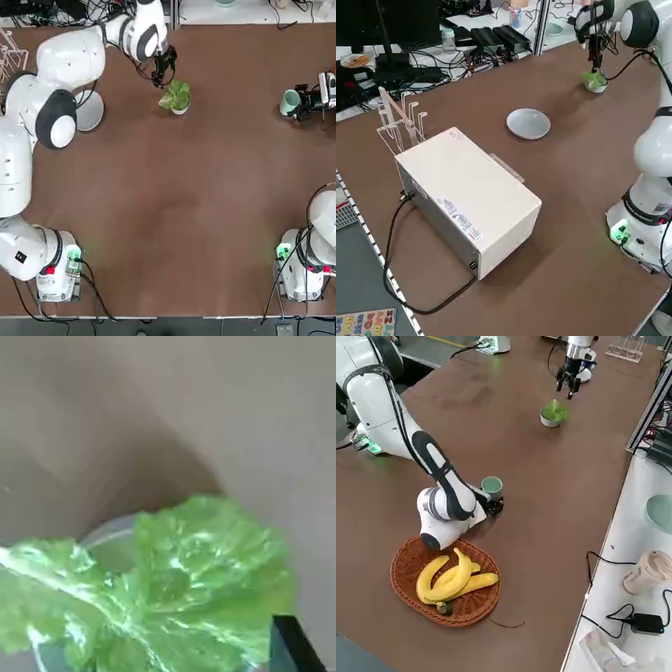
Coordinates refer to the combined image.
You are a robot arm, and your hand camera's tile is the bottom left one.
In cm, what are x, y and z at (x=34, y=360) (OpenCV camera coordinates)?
(-6.9, -7.4, 24.5)

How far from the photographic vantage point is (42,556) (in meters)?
0.22

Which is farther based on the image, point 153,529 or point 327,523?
point 327,523

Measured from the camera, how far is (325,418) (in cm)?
27.6

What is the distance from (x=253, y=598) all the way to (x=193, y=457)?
9.1 cm

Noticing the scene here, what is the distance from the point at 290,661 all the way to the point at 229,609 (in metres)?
0.10

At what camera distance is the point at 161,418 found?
0.26 m

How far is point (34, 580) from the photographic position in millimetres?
225

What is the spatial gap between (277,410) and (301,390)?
0.056 ft

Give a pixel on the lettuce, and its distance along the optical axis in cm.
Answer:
(141, 595), 21.9 cm

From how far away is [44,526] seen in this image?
28.0 centimetres

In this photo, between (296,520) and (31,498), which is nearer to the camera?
(31,498)

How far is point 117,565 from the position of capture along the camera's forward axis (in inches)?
10.03

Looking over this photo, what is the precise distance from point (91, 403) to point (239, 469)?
0.302ft

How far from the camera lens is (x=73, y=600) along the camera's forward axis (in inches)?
9.10

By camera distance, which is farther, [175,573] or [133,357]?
[133,357]

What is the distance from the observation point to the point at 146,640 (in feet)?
0.76

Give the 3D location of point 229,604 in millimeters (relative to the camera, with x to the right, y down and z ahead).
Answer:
(27, 44, 219)
